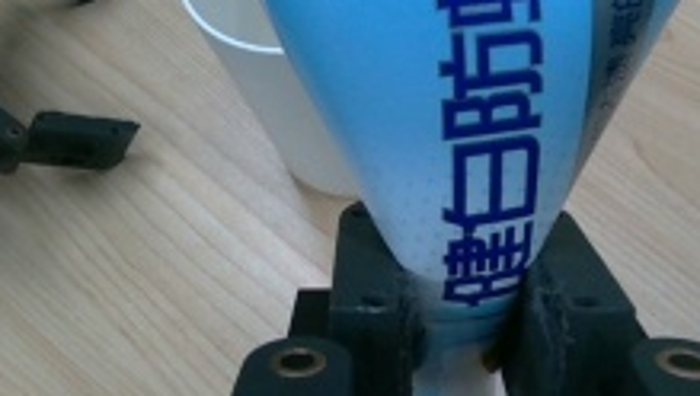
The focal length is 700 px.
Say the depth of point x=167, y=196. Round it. 11 in
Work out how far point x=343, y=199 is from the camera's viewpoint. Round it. 11 in
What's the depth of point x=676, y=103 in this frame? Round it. 10 in
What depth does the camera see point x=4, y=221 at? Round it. 11 in
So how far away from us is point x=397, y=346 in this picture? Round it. 3 in
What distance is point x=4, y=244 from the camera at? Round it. 11 in
